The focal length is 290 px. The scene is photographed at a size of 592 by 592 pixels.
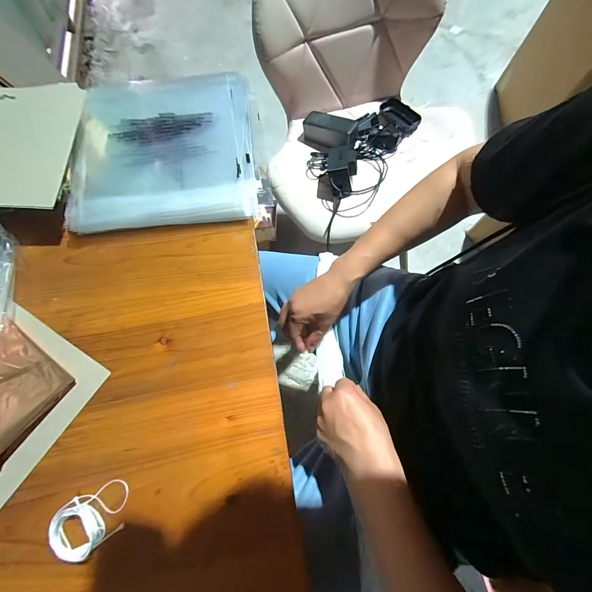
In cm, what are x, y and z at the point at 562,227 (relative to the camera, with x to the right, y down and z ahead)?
(18.4, -4.7, 20.2)

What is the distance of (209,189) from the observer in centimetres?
34.3

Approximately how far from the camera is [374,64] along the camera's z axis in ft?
2.314

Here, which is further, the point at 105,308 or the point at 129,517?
the point at 105,308

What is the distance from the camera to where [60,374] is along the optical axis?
0.930ft

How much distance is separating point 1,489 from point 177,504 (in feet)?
0.503

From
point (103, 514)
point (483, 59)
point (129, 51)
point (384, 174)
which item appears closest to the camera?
point (103, 514)

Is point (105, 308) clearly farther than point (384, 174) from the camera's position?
No

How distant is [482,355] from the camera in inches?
9.40

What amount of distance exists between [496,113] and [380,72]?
756 mm

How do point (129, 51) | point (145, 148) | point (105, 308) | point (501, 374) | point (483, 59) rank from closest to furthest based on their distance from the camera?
point (501, 374) → point (105, 308) → point (145, 148) → point (483, 59) → point (129, 51)

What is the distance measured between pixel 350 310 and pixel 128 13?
238.4 centimetres

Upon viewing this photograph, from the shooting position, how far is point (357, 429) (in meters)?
0.306

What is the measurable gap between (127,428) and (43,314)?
6.10 inches

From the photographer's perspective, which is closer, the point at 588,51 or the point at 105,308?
the point at 105,308

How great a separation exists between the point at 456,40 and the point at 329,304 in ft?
5.896

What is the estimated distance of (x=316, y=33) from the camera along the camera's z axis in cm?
64.6

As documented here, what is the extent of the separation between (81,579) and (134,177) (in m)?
0.388

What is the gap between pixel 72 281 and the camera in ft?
1.063

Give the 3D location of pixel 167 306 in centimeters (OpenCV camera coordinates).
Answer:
(-13.9, 1.1, 31.7)

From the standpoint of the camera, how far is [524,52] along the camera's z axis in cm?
103.4

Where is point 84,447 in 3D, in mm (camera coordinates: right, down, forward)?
(-195, 140, 270)

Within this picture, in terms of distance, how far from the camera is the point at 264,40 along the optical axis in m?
0.607
